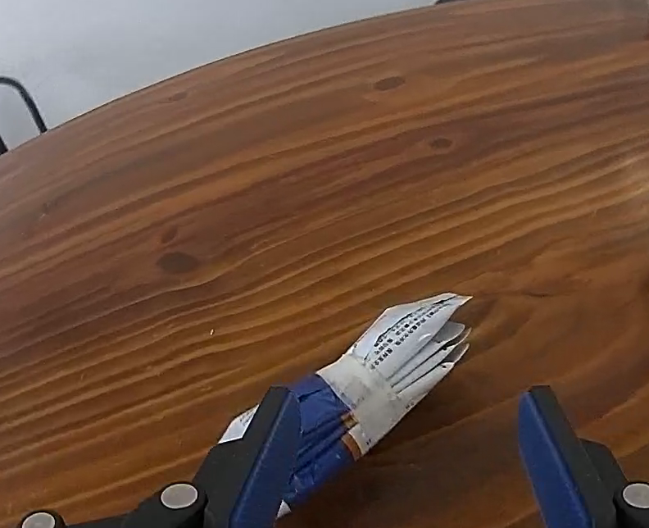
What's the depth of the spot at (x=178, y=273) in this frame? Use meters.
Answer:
The spot at (x=178, y=273) sits about 0.267 meters away.
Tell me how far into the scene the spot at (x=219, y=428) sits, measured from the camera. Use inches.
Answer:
The depth is 7.5 inches.
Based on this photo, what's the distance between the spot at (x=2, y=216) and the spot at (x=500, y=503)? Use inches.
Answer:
Just about 17.5 inches.
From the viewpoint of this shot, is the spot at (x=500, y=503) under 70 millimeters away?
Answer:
No.
